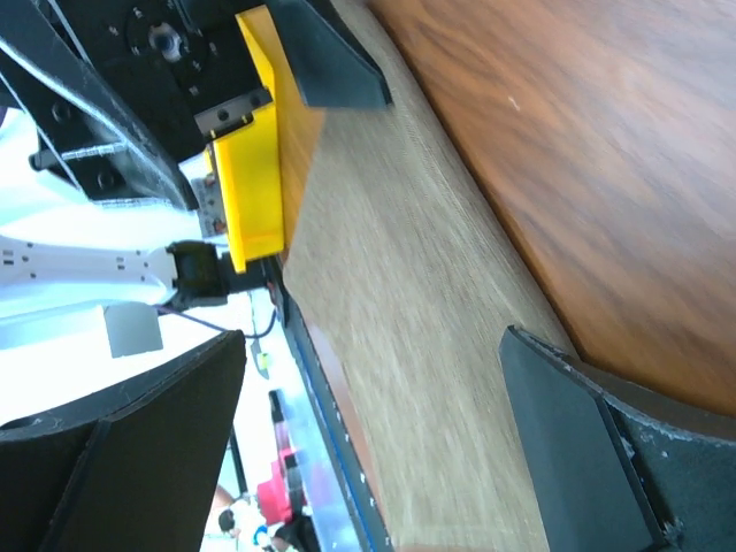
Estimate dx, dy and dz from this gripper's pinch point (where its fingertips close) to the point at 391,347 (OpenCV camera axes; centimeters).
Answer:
(1.0, 1.9, 10.9)

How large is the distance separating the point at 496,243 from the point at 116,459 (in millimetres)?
118

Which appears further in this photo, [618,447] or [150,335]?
[150,335]

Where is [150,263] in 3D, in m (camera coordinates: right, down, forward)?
(-0.278, -0.024, 0.551)

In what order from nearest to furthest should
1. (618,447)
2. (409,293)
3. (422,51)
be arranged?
(618,447), (422,51), (409,293)

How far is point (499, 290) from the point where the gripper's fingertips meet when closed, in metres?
0.045

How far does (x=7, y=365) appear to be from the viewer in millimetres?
2518

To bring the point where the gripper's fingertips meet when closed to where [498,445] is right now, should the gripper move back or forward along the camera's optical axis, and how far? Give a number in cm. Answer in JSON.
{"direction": "forward", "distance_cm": 1.9}

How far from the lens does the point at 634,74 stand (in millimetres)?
93

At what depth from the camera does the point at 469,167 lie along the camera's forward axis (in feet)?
0.513

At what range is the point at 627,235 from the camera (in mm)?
103

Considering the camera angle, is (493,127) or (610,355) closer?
(610,355)

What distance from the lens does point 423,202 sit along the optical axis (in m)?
0.184

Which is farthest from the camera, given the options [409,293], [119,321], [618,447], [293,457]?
[119,321]

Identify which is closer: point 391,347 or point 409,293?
point 409,293

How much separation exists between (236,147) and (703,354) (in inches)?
16.48

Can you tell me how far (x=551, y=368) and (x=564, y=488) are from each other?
0.027m

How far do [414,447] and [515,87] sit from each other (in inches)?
7.73

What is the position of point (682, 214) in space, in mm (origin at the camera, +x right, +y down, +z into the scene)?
(62, -14, 90)

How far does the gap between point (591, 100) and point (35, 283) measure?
0.533 meters

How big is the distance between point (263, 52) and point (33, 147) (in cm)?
21.0

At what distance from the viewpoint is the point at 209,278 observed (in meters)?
0.602

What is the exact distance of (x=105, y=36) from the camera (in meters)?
0.199

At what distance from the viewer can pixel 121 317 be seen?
1290mm

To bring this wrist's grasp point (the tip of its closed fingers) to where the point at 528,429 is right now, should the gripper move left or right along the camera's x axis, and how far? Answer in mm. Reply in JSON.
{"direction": "right", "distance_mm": 44}

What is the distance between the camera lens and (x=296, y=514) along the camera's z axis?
1.106 metres

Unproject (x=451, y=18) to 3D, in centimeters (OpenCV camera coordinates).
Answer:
(2.4, -8.7, 14.7)
